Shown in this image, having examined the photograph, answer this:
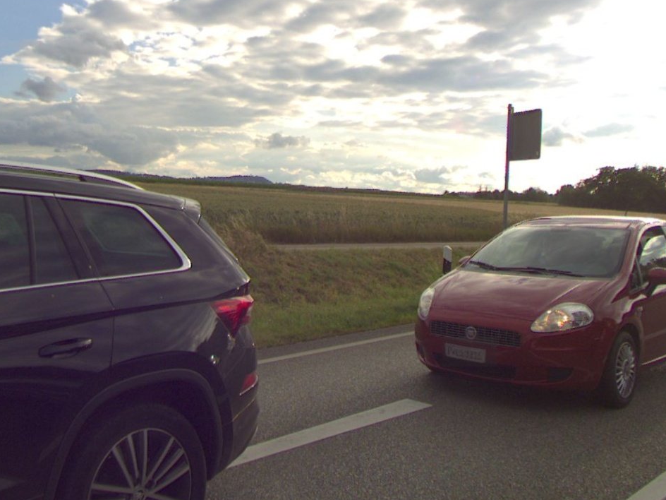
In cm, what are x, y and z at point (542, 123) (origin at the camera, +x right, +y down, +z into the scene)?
(418, -254, 1544)

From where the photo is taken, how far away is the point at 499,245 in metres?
7.47

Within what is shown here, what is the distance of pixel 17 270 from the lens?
2457 mm

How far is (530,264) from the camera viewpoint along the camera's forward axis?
6642mm

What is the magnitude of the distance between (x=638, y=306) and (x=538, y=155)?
32.0 ft

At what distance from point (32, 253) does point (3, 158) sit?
40 centimetres

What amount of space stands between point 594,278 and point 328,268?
9082 millimetres

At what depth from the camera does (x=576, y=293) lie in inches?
235

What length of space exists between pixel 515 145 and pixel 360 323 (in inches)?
314

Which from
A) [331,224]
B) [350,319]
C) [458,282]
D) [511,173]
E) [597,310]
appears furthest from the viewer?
[331,224]

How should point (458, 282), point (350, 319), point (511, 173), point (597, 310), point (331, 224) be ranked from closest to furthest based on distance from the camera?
point (597, 310)
point (458, 282)
point (350, 319)
point (511, 173)
point (331, 224)

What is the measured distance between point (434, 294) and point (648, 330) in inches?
64.8

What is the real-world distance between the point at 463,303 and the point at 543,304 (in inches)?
23.6

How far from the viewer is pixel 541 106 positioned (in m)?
15.4

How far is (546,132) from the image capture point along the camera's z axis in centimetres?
1565

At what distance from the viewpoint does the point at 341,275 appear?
1491 cm

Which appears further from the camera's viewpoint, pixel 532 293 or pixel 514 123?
pixel 514 123

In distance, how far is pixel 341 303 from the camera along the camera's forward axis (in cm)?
1193

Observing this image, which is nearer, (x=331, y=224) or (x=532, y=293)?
(x=532, y=293)

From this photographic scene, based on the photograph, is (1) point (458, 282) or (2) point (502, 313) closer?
(2) point (502, 313)

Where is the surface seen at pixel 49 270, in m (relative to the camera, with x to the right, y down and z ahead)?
(-1.09, 0.08, 2.56)

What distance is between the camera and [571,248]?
8394 millimetres

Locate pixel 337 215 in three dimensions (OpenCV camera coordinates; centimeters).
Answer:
(8, -117, 2477)
